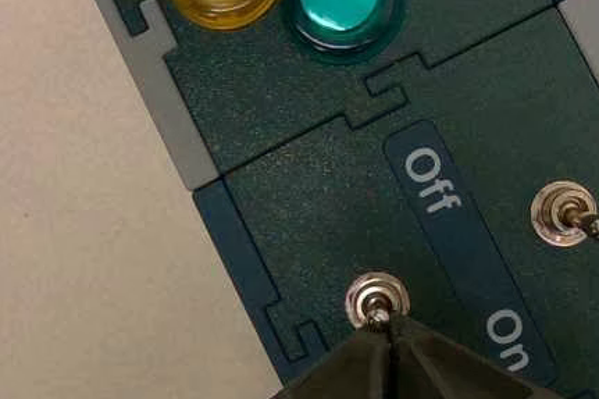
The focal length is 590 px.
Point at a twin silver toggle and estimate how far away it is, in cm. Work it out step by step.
Location: (566, 214)
Opposite edges: (531, 222), (597, 206)
Size in pixels = sqrt((597 - 531)^2 + (222 - 206)^2) = 68 px
Physical size ≈ 1.6 cm
Distance = focal length * physical size / size in pixels = 590 * 1.6 / 68 = 13.9 cm
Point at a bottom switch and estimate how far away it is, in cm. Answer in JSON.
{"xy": [374, 300], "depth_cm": 15.7}
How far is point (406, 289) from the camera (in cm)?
15.6
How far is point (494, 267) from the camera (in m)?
0.15
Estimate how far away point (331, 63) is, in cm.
15.8
